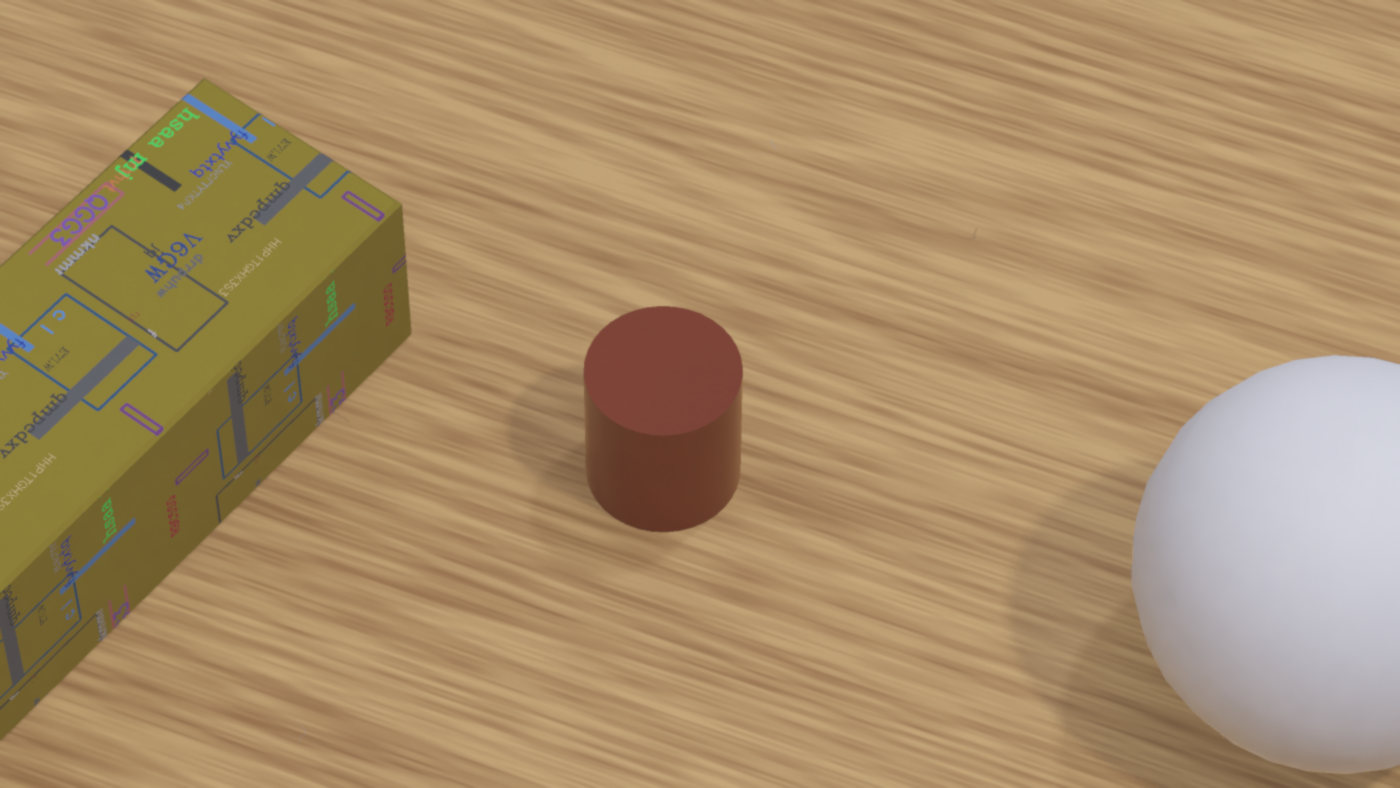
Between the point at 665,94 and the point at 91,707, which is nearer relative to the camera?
the point at 91,707

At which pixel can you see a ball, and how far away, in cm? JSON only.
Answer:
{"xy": [1283, 564], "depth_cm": 73.0}

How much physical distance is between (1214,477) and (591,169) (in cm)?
15.6

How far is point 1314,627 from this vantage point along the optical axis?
72.9cm

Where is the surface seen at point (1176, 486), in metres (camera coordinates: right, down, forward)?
(0.075, 0.015, 0.747)

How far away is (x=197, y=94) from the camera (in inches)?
31.81

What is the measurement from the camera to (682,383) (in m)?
0.786

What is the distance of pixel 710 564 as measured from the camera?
0.800 meters

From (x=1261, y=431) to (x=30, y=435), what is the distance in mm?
197

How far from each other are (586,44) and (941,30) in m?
0.065

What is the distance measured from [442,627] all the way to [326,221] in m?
0.070

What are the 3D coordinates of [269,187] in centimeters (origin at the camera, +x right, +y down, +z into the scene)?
(-7.2, -3.5, 79.7)

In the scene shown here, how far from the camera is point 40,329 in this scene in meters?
0.779

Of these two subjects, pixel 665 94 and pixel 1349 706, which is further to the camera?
pixel 665 94

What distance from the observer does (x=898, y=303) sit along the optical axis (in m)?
0.831

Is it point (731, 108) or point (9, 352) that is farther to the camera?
point (731, 108)

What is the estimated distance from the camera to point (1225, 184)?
2.779 feet

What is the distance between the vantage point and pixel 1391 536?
72.8 cm
